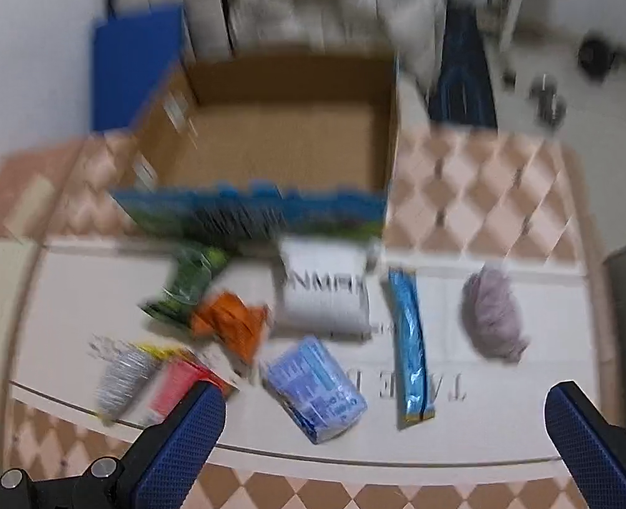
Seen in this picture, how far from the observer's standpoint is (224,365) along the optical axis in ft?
1.408

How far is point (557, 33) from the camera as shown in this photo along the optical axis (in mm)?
1706

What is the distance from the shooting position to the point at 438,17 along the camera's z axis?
0.904m

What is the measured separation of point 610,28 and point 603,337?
2.345m

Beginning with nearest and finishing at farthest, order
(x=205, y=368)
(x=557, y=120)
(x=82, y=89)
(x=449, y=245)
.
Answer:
1. (x=205, y=368)
2. (x=449, y=245)
3. (x=82, y=89)
4. (x=557, y=120)

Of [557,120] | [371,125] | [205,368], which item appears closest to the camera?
[205,368]

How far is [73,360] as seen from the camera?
1.482 ft

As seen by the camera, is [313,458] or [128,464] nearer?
[128,464]

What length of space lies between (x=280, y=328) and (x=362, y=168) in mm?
239

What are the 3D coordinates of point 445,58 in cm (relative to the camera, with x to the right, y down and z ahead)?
(53.1, -85.5, 143.5)

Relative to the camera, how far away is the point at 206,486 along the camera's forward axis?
368 mm

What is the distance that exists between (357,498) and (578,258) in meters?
0.415

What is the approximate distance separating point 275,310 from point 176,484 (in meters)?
0.368

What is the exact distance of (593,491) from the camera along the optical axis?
0.062m

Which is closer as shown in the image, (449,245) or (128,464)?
(128,464)

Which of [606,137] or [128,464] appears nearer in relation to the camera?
[128,464]

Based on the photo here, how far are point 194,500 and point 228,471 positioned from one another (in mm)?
59

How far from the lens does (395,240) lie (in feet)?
1.551

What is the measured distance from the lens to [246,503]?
0.356 m

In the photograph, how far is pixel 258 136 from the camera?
56.4cm

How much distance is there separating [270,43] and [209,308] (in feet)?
2.815

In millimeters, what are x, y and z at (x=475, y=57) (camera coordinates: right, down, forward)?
(674, -885, 1426)

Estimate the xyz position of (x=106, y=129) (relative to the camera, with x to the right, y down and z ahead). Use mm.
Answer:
(-628, -367, 986)
